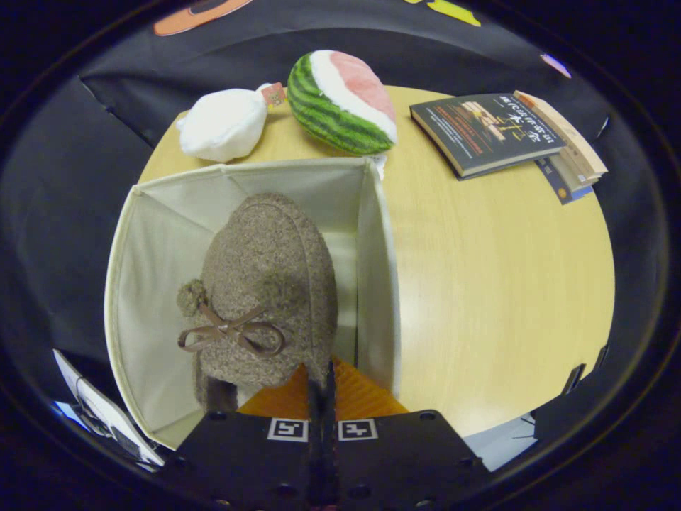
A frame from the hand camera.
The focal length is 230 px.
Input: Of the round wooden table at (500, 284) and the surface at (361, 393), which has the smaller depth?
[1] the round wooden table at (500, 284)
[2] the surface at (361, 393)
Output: 2
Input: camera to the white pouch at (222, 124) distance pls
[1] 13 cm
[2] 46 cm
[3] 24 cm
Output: 3
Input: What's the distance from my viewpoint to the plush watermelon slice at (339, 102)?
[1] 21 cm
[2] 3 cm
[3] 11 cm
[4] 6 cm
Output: 1
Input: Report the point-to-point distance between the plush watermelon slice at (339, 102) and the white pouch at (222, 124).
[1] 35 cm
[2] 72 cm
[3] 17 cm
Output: 3
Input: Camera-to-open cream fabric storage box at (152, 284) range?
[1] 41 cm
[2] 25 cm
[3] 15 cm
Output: 3
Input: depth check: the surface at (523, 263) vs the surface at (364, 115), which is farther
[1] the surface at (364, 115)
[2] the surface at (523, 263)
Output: 2
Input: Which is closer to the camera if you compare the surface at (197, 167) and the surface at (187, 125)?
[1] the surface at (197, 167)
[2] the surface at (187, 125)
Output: 2
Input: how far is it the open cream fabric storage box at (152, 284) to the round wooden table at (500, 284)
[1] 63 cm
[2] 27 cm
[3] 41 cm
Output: 3
